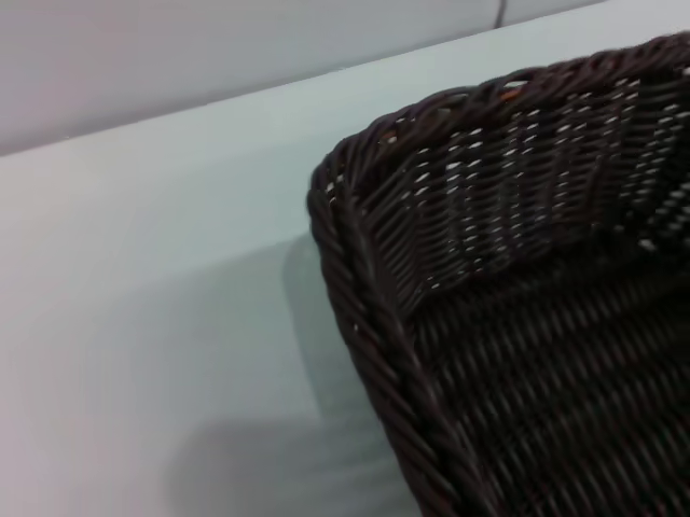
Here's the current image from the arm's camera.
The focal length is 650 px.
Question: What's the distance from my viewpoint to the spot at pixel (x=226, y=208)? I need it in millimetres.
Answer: 422 mm.

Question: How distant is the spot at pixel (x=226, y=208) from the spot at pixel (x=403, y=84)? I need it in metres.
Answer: 0.17 m.

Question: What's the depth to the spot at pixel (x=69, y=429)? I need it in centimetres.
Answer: 34 cm.

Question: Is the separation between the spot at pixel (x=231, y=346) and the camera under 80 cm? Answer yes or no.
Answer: Yes.

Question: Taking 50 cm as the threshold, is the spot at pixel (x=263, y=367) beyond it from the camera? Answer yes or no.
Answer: No.

